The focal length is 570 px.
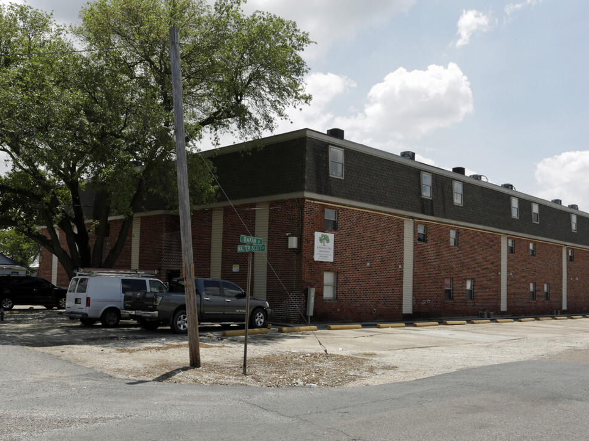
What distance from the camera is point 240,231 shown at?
2598 cm

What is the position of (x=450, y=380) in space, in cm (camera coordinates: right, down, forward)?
(295, 304, 1071)

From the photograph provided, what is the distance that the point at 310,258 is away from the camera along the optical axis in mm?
23304

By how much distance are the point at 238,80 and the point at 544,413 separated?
19.2 metres

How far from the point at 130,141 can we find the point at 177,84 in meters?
9.60

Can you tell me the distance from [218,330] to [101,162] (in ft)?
25.8

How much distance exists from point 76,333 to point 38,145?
6840 millimetres

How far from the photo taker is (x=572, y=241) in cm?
4268

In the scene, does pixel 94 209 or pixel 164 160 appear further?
pixel 94 209

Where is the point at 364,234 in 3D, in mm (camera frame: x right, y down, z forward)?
(3185, 650, 25739)

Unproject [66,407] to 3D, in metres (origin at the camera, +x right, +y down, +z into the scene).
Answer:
(-3.11, 2.56, 7.89)

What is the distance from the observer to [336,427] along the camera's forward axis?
7.09 m

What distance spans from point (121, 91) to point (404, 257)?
49.1 feet

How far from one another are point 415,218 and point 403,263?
8.15 ft

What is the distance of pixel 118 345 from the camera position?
1549 cm

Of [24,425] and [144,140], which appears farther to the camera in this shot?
[144,140]

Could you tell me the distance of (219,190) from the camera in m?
27.1

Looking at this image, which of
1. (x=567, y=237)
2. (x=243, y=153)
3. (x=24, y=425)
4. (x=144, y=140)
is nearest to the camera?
(x=24, y=425)

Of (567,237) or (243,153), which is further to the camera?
(567,237)

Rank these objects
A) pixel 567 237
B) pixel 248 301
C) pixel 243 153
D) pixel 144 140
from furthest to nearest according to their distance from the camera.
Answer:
pixel 567 237 > pixel 243 153 > pixel 144 140 > pixel 248 301

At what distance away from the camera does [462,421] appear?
7.42 m

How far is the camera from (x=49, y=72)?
904 inches

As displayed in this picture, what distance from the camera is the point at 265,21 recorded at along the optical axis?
23.6 metres
